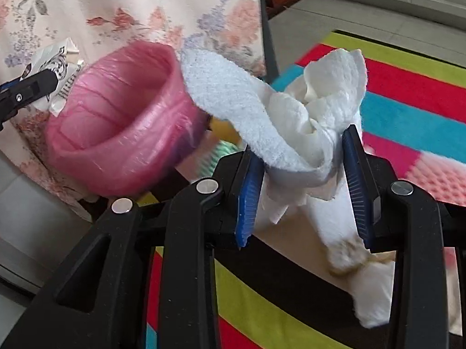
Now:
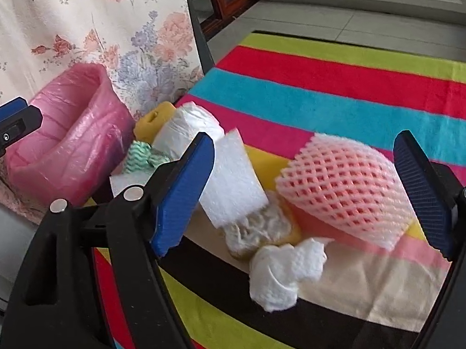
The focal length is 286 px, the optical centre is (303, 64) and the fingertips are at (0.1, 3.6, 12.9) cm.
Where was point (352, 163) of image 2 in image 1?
[464, 185]
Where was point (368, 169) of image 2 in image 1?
out of view
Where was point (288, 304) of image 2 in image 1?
[388, 319]
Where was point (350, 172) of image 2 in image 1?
[463, 194]
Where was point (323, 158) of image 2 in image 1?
[437, 178]
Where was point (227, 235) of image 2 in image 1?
[330, 251]
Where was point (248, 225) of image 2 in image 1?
[355, 242]
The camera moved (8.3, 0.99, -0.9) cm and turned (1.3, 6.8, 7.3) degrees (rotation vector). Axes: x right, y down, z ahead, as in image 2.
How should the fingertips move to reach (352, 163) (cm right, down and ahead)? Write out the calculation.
Same point in image 1: (464, 185)
Lens distortion: too large to triangulate
Estimated depth ≈ 21.6 cm
Right of the camera ≈ 4.0 cm
Down from the camera ≈ 7.9 cm
Offset = (right, down, depth) - fingertips = (4.0, 7.9, 21.6) - (0.1, 3.6, 12.9) = (3.9, 4.3, 8.7) cm
Is that point where the fingertips would close? no
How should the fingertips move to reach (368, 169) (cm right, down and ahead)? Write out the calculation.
Same point in image 1: out of view, so can't triangulate
Estimated depth ≈ 21.0 cm
Right of the camera ≈ 5.1 cm
Down from the camera ≈ 8.2 cm
Offset = (right, down, depth) - fingertips = (5.1, 8.2, 21.0) - (0.1, 3.6, 12.9) = (5.0, 4.6, 8.1) cm
Is that point where the fingertips would close? no
